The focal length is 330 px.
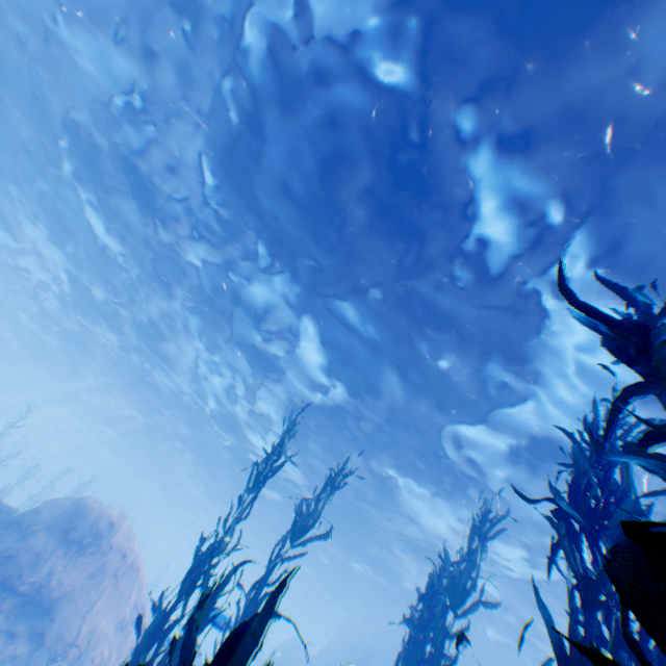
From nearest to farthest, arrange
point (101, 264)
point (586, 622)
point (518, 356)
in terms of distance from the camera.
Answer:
point (586, 622)
point (518, 356)
point (101, 264)

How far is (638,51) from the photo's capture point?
558 cm

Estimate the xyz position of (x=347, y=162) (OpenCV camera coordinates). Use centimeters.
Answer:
(37, -451, 883)

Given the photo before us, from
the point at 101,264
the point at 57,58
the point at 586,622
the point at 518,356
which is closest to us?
the point at 586,622

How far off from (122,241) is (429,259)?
14399 mm

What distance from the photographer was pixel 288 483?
22047mm

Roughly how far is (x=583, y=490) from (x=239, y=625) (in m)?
3.72

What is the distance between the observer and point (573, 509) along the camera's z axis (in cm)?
353

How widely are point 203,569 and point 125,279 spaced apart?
52.7 feet

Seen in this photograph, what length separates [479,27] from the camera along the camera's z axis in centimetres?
630

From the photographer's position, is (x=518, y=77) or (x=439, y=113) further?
(x=439, y=113)

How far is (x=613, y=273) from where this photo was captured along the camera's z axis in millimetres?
7422

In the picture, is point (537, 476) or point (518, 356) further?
point (537, 476)

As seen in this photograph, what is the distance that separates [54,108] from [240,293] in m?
10.0

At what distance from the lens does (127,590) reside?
43.5ft

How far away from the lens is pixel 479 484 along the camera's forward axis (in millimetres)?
13328

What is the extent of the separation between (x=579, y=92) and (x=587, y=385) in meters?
6.99

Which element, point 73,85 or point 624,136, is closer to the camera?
point 624,136

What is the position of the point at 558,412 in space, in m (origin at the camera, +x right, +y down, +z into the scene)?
(6.72, 2.38, 9.94)

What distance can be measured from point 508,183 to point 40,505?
18.0 metres

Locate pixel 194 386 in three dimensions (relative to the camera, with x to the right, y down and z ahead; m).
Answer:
(-8.64, 3.33, 20.72)

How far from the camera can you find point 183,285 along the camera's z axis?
605 inches

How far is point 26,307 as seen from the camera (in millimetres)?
27422
